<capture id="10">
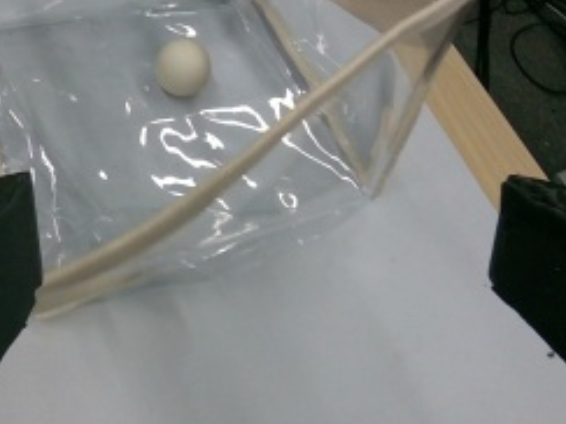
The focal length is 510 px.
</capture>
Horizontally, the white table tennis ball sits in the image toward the left.
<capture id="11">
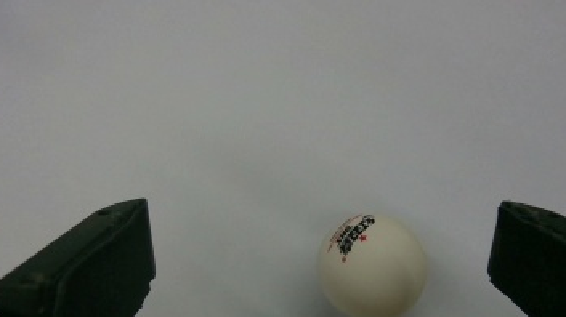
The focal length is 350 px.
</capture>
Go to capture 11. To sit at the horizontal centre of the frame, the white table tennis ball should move left.
